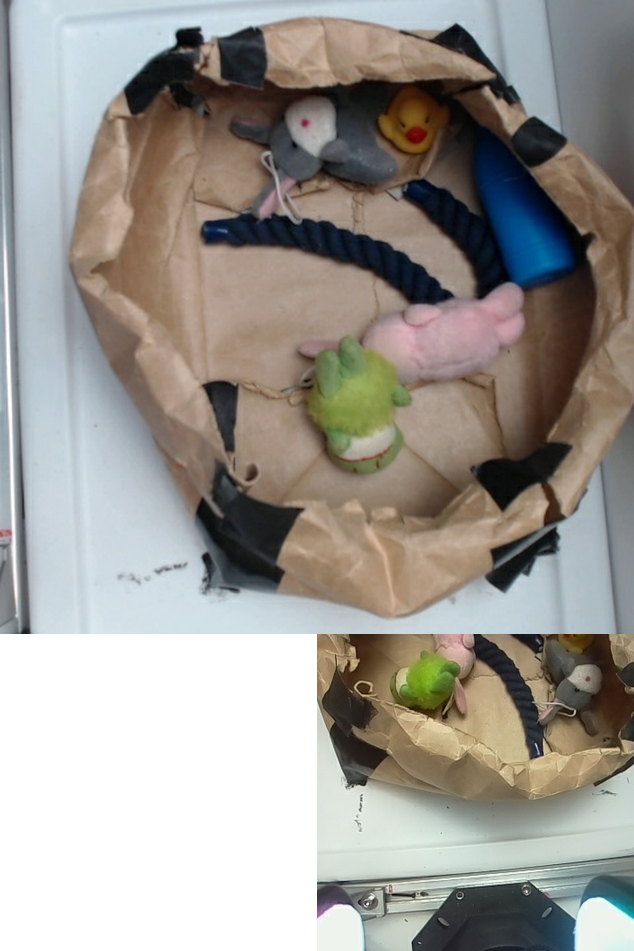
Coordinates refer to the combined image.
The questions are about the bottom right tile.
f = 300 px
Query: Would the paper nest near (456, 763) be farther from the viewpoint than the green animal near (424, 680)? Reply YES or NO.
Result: NO
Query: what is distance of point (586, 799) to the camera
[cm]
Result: That's 31.0 cm.
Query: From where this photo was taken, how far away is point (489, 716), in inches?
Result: It's about 11.6 in away.
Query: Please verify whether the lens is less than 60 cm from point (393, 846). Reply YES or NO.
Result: YES
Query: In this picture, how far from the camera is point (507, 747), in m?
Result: I'd say 0.293 m.
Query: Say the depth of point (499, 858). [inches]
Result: Its depth is about 11.8 in.
